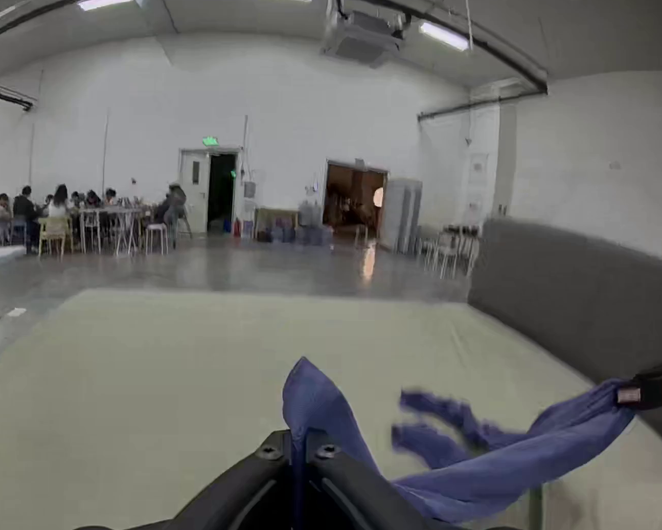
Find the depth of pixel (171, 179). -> 601.2 cm.
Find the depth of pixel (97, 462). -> 29.0 cm.
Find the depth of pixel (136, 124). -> 544.6 cm.
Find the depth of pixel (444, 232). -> 629.8 cm.
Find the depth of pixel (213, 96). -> 587.5 cm.
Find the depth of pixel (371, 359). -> 81.2 cm.
